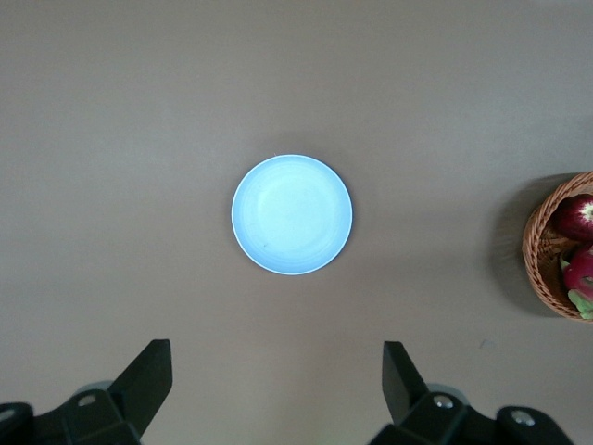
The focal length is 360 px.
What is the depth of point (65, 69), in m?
0.59
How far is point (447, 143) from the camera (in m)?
0.60
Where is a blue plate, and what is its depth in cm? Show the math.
Location: (292, 215)
Edges: (231, 214), (352, 214)
Apparent span = 352 - 231 = 121 px
Real span: about 20.0 cm
Distance = focal length * real span / apparent span = 360 * 20.0 / 121 = 59.5 cm
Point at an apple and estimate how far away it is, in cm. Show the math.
Location: (579, 218)
Edges: (571, 197), (571, 238)
Apparent span = 238 - 197 = 41 px
Real span: about 6.4 cm
Distance = focal length * real span / apparent span = 360 * 6.4 / 41 = 56.2 cm
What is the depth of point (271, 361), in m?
0.65
